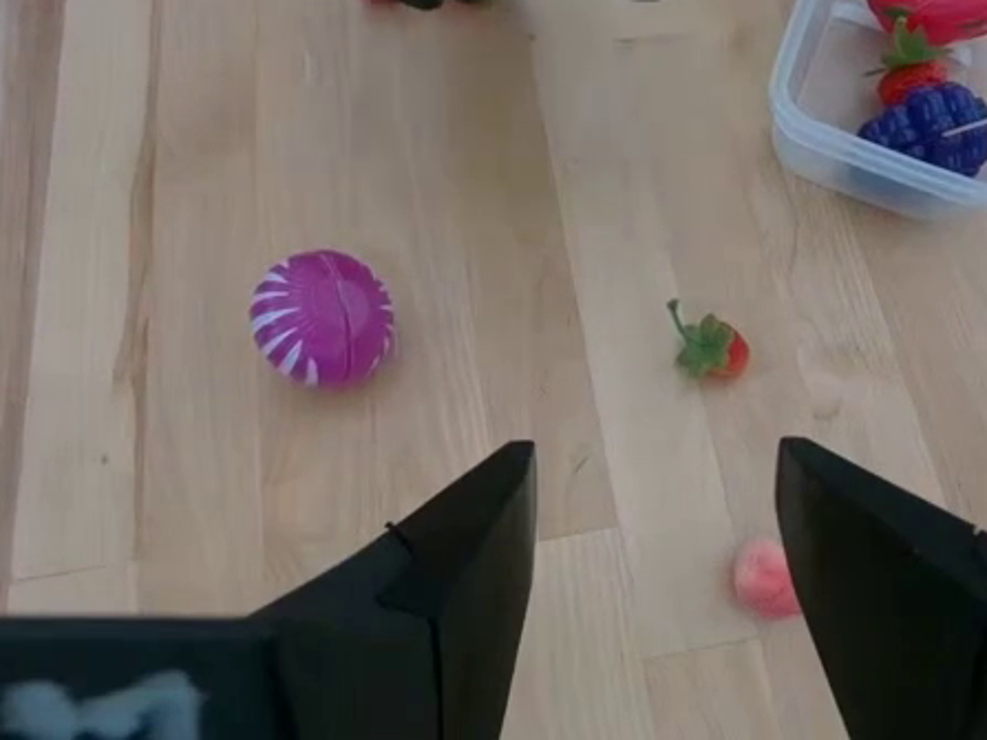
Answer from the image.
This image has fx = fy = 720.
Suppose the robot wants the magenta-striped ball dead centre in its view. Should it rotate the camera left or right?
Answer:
Left.
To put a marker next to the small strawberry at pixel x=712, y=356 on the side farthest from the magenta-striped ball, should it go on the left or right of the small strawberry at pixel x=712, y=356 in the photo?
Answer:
Right.
